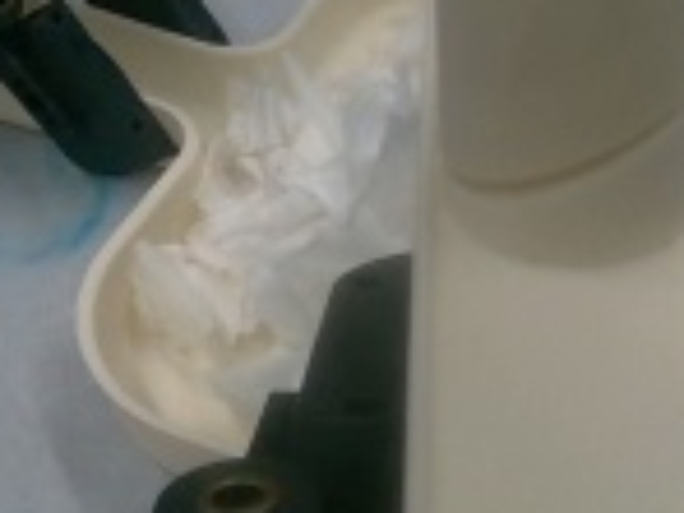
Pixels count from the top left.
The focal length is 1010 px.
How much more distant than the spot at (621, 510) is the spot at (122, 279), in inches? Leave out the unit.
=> 4.9
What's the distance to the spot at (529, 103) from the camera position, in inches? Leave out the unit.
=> 3.5
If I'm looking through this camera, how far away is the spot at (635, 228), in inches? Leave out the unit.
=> 3.6
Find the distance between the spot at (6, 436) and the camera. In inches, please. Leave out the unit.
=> 7.6
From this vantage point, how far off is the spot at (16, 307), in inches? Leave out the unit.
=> 8.5
